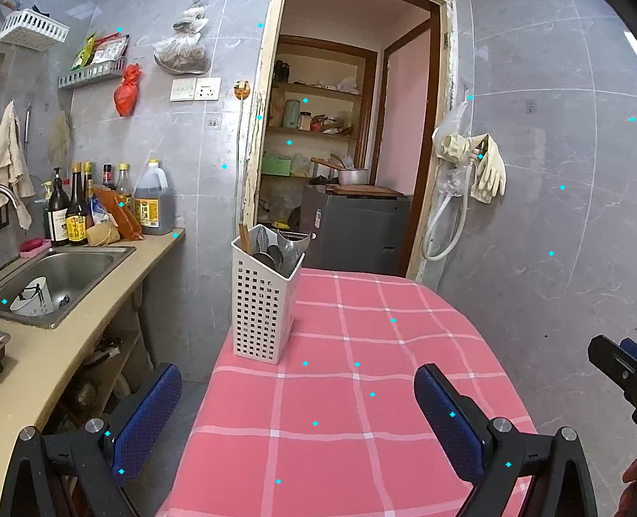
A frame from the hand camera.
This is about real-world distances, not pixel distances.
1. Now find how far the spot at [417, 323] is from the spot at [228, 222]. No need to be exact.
0.71 metres
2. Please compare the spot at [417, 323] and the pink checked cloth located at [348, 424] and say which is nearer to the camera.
The pink checked cloth located at [348, 424]
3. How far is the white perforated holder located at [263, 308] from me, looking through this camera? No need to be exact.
0.35 metres
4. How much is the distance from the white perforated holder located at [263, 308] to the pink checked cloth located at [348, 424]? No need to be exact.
0.18 metres
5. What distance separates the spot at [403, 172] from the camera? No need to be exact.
1.62 metres
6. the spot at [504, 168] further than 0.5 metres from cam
Yep
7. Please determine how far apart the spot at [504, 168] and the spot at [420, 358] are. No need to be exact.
0.79 metres
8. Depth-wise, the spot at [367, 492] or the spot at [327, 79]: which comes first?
The spot at [367, 492]
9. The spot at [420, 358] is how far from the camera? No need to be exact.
0.42 metres
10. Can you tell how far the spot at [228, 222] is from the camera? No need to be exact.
0.95 metres
